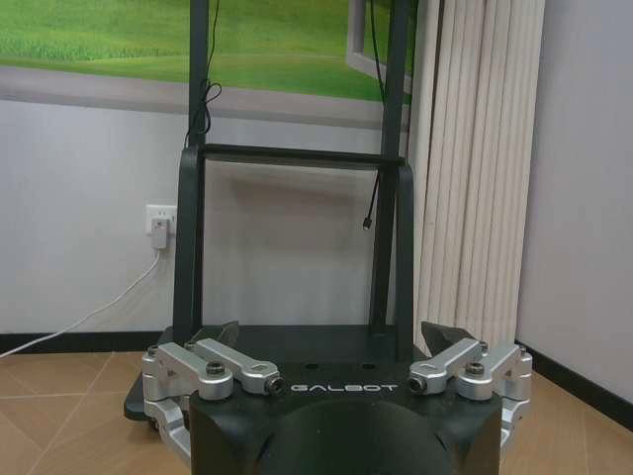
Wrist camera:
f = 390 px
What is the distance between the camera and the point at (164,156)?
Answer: Around 1.075 meters.
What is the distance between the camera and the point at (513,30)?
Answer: Around 1.071 meters.
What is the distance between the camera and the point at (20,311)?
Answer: Around 1.058 meters.
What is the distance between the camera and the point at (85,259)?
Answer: Around 1.072 meters.
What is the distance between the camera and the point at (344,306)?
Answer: Around 1.247 meters.
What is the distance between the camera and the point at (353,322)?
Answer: Around 1.263 meters.
